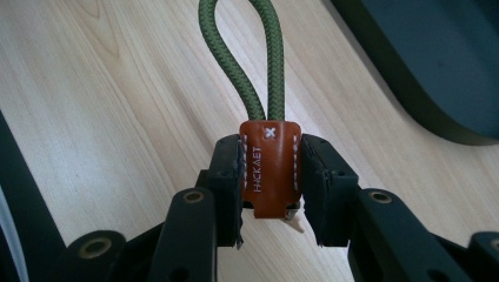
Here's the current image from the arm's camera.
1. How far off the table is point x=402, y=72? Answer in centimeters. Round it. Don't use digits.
Two centimetres.
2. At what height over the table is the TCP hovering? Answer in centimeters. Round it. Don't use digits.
Nine centimetres.
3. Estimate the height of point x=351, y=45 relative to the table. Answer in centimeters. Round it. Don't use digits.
Zero centimetres.
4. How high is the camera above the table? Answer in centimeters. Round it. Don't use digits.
Twenty centimetres.
